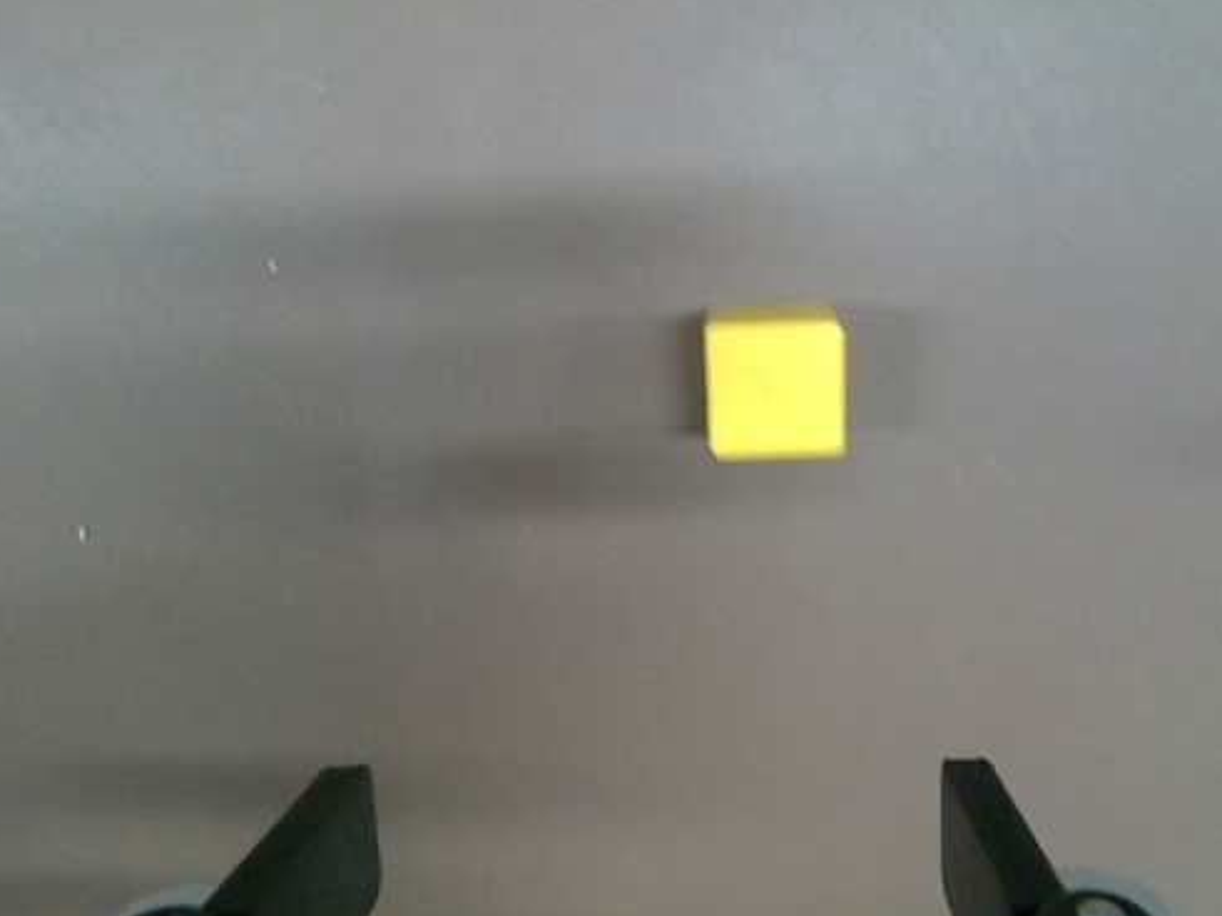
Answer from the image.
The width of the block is 5 cm.
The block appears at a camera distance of 36 cm.
